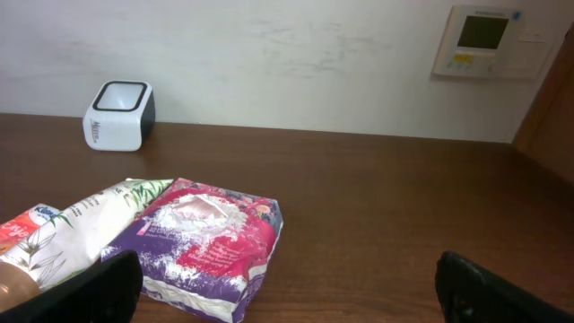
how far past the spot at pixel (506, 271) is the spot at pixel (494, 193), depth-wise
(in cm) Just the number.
14.9
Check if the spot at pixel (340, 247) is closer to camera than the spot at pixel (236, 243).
No.
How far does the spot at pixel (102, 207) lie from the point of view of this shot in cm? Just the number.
31.3
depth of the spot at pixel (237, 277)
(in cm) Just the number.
22.9
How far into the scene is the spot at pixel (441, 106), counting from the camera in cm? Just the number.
62.1
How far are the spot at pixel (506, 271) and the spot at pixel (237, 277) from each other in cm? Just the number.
30.9
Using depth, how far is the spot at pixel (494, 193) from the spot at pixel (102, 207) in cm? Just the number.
57.1
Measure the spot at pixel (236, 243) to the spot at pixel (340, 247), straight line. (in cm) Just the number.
14.2
